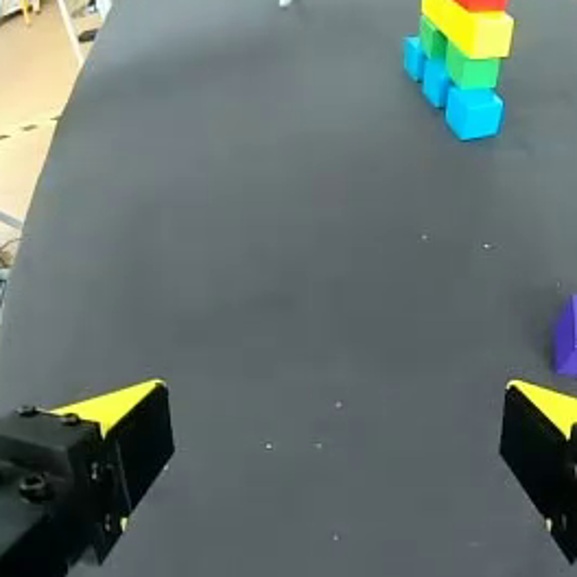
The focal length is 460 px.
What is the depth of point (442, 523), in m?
0.162
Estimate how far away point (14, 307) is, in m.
0.242
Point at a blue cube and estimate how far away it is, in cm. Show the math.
Pixel: (473, 110)
Edges: (446, 113), (501, 113)
Size in the image = 501 - 446 = 55 px
Real size ~ 4.0 cm
Depth = focal length * real size / size in the image = 460 * 4.0 / 55 = 33.5 cm
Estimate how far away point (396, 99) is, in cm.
36.8
